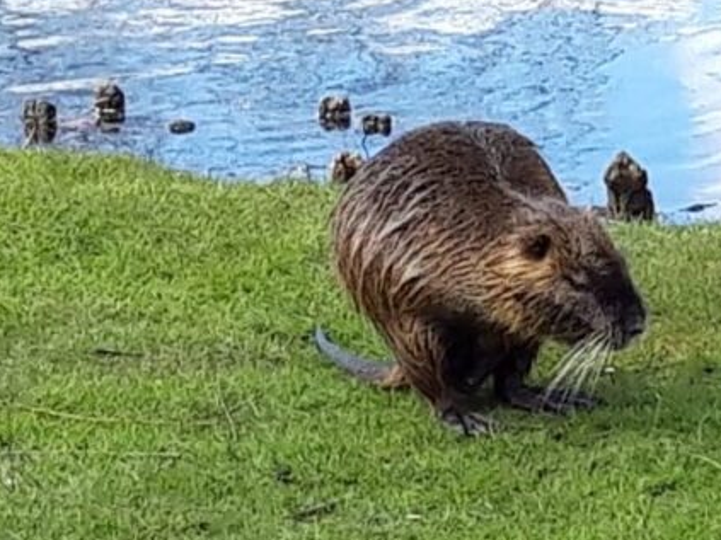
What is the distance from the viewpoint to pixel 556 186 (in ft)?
16.1

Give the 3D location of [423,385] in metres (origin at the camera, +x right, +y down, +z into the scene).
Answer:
(0.14, 0.25, 4.74)

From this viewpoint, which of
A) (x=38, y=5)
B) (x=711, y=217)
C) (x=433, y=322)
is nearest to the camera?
(x=433, y=322)

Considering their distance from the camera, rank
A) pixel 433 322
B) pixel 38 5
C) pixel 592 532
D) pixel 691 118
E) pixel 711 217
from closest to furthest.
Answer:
pixel 592 532
pixel 433 322
pixel 711 217
pixel 691 118
pixel 38 5

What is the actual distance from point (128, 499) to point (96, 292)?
1.59m

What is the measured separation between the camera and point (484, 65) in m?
10.9

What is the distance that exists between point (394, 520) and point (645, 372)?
114cm

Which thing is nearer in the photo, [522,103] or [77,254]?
[77,254]

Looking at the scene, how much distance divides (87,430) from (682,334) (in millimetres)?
1536

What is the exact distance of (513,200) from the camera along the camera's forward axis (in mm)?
4658

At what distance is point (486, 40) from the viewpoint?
1133cm

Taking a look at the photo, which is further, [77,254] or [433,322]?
[77,254]

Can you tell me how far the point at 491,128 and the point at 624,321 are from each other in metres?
0.64

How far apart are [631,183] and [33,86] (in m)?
4.46

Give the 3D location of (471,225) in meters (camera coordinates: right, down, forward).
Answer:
(0.23, -0.09, 4.63)

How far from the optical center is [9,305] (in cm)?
566

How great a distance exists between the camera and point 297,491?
430 centimetres

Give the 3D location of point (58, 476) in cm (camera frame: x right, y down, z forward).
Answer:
(-60, 41, 441)

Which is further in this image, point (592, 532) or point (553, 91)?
point (553, 91)

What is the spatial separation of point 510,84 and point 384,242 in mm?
5949

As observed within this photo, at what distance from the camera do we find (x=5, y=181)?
6658mm

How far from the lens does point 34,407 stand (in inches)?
190

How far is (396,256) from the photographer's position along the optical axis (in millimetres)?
4720
